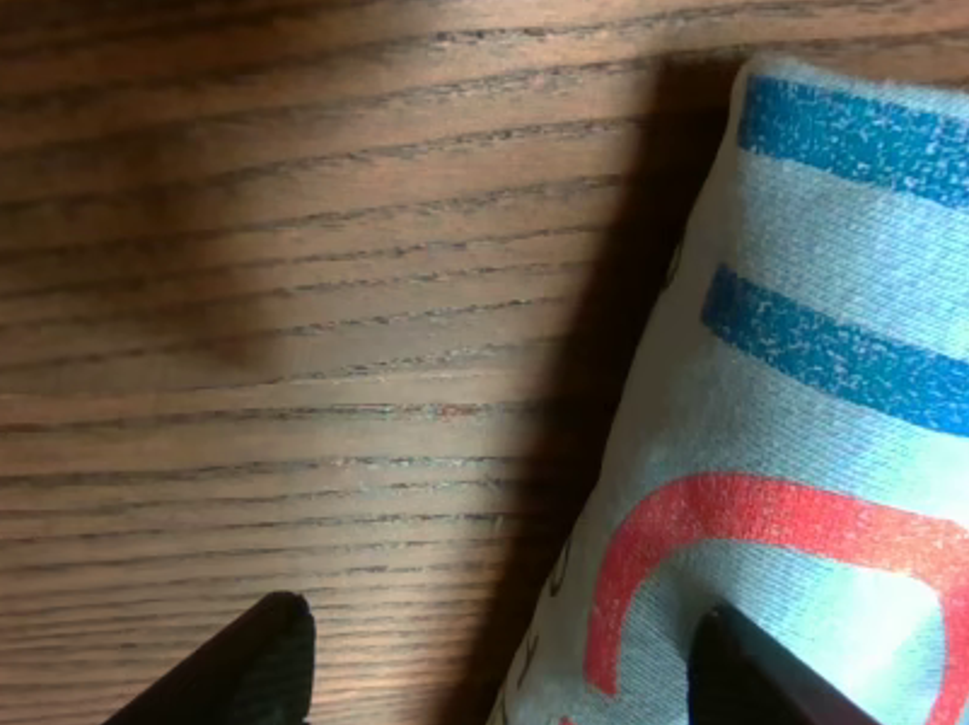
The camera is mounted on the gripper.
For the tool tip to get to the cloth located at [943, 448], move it 47mm right, 27mm up and 0mm back.
